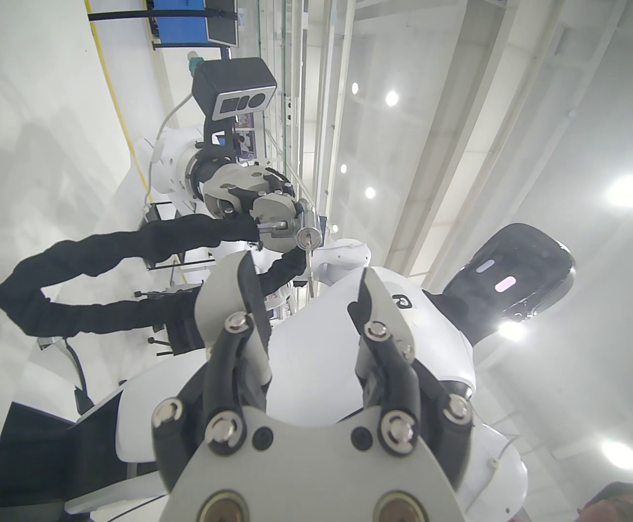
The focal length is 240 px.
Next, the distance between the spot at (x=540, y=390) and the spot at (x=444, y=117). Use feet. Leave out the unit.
13.8

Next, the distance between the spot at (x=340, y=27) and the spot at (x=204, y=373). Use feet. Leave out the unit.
16.0

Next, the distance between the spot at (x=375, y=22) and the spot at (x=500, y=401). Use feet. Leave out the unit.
20.6

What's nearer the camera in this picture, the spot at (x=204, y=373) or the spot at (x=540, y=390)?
spot at (x=204, y=373)

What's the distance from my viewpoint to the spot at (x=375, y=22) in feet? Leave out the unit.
10.8

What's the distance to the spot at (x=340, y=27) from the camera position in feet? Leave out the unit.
10.8

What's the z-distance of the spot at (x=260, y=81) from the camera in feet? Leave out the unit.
0.7

